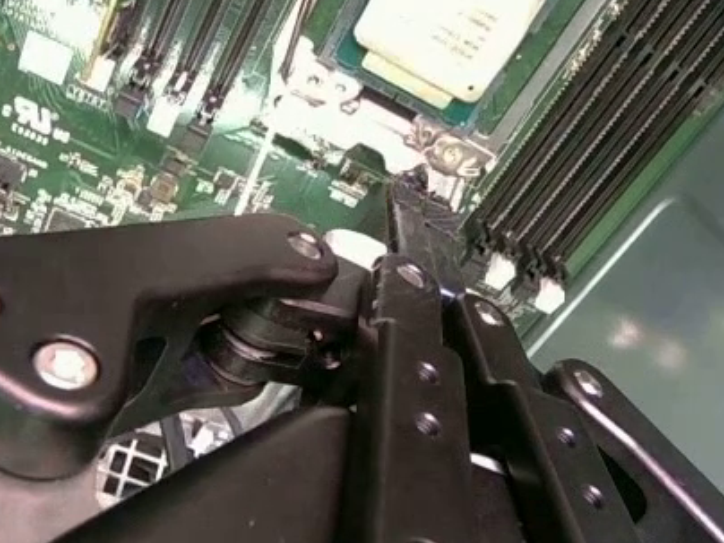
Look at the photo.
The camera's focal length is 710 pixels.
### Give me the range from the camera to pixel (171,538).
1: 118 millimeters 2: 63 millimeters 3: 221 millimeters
2

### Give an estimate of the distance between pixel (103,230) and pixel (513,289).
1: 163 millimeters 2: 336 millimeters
1

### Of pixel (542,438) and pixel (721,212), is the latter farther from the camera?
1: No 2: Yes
2

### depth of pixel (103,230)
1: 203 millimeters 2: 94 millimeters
2

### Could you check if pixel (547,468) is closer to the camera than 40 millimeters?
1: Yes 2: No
2

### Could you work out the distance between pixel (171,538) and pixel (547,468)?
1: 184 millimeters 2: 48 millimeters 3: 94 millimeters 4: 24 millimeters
2

